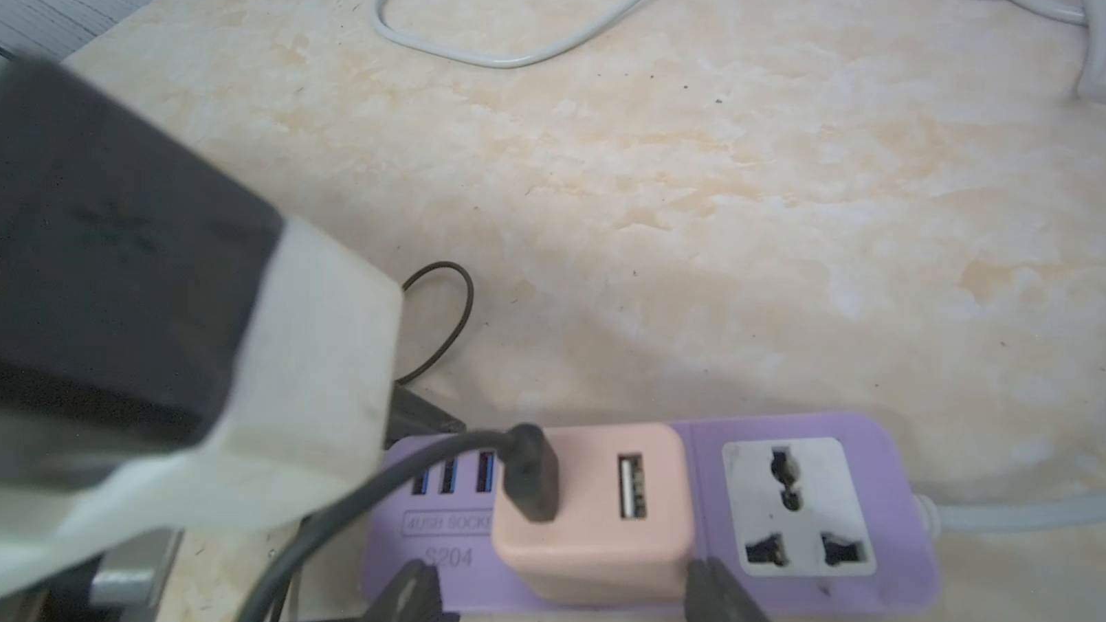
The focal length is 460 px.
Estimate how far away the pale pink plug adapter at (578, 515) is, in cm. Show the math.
Real span ≈ 4.1 cm
Edges: (492, 520), (693, 510)
Span in the image = √((693 - 492)² + (520 - 510)²) = 201 px
Distance = focal length × real span / span in the image = 460 × 4.1 / 201 = 9.4 cm
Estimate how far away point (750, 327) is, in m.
0.181
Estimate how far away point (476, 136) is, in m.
0.267
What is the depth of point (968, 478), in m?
0.144
